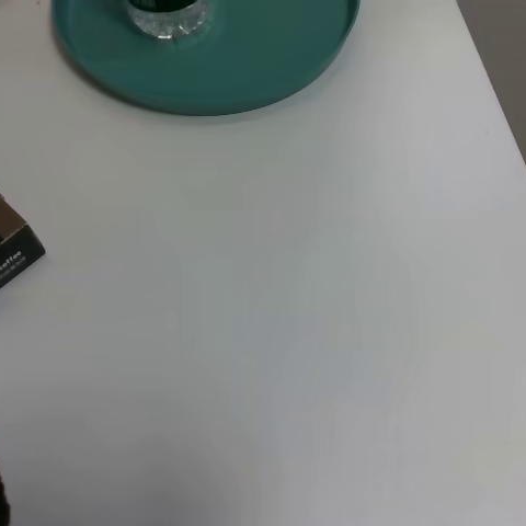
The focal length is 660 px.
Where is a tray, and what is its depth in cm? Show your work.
Pixel: (216, 77)
Edge pixels: (65, 58), (334, 58)
Span in the image = 334 - 65 = 269 px
True span ~ 16.9 cm
Distance = focal length * true span / span in the image = 660 * 16.9 / 269 = 41.5 cm
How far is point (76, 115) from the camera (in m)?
0.394
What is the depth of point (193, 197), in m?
0.366
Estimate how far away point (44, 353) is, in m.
0.319
